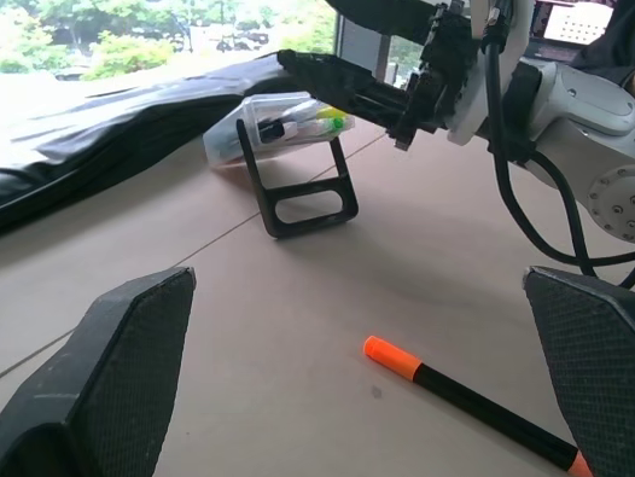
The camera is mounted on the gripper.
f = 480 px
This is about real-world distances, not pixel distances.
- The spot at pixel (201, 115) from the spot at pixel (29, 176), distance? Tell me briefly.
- Best guess: 18 cm.
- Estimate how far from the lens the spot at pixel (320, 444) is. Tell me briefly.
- Close to 21 cm.
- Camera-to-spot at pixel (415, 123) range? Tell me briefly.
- The camera is 27 cm from the spot at pixel (415, 123).
